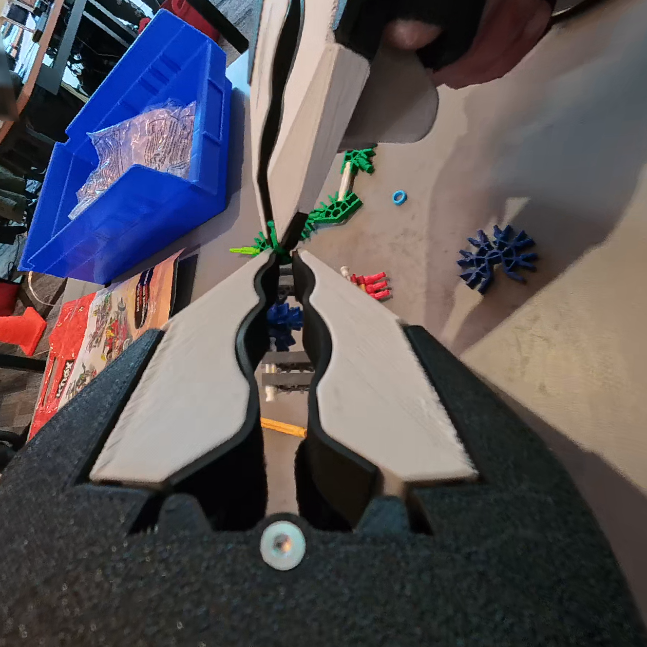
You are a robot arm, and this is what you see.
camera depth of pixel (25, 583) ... 5.1 cm
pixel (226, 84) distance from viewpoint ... 42.8 cm
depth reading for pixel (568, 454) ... 18.1 cm
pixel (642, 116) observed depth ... 19.3 cm
